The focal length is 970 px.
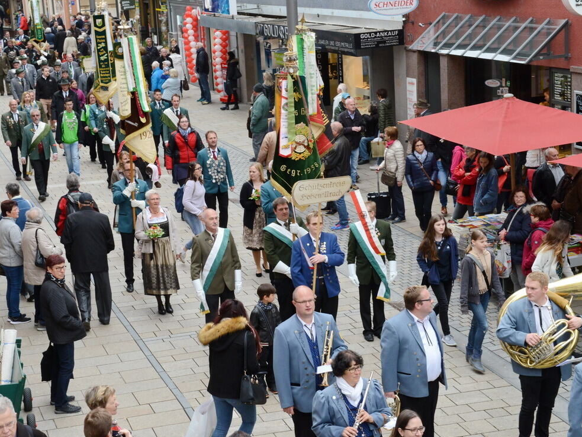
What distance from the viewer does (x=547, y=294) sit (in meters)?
8.35

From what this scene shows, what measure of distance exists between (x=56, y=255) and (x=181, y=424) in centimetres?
207

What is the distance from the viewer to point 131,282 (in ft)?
45.6

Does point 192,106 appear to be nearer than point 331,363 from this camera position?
No

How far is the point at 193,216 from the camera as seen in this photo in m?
14.6

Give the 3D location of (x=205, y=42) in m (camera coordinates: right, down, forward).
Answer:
(-2.98, -6.11, 33.69)

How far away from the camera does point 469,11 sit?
18.8 meters

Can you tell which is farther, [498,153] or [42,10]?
[42,10]

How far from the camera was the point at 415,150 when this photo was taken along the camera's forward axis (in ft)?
50.8

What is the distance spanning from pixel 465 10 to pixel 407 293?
1225 centimetres

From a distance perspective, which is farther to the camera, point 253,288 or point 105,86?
point 105,86

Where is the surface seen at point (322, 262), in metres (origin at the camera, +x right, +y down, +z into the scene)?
(0.34, 0.47, 10.43)

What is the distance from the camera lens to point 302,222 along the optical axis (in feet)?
38.3

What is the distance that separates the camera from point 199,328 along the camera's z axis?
12346 millimetres

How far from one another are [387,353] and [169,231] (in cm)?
534

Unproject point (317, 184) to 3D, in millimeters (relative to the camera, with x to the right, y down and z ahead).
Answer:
(274, -361, 10225)

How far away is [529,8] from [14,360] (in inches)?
452

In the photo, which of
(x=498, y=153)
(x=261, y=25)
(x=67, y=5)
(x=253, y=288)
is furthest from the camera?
(x=67, y=5)

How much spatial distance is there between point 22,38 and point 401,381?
135 feet

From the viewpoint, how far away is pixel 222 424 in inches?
329

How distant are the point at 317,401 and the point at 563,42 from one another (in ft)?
36.0

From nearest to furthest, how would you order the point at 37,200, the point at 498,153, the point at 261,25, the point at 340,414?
1. the point at 340,414
2. the point at 498,153
3. the point at 37,200
4. the point at 261,25

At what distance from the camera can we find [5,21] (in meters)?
60.6
